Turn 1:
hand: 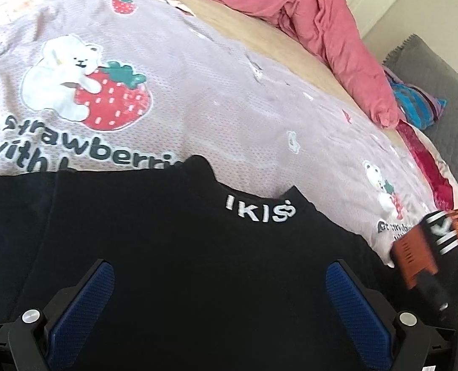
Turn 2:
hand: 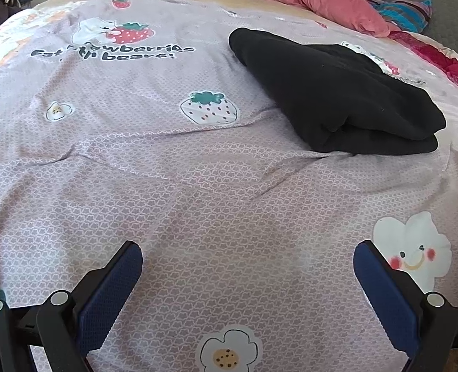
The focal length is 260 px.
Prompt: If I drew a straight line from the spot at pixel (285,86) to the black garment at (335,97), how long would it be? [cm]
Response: 5.9 centimetres

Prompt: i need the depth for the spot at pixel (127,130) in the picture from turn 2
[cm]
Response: 20.4 centimetres

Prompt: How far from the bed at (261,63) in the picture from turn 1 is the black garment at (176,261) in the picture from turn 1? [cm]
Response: 49.3 centimetres

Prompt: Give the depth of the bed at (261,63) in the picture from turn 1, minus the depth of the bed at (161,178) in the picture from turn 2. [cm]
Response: 36.5 centimetres

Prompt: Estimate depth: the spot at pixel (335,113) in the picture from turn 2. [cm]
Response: 19.1 centimetres

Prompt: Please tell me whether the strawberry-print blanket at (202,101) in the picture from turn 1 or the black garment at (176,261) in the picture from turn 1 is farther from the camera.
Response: the strawberry-print blanket

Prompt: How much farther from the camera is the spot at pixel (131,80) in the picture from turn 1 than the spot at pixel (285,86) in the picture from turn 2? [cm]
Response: 4.3 centimetres

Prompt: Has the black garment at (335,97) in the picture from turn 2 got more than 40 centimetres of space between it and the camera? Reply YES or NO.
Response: NO

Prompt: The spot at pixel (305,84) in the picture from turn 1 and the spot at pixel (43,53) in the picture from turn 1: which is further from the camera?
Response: the spot at pixel (305,84) in the picture from turn 1

